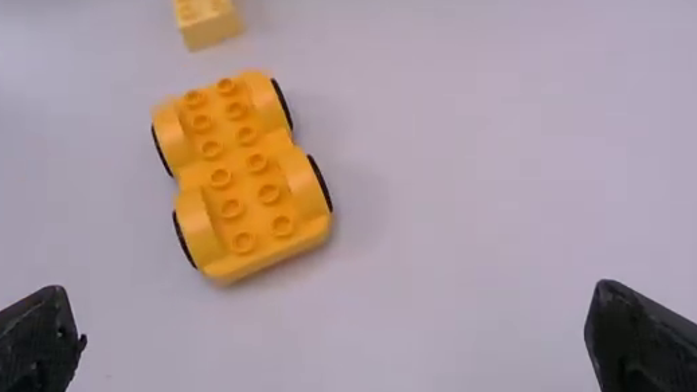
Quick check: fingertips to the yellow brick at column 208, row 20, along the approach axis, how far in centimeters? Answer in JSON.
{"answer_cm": 21.3}
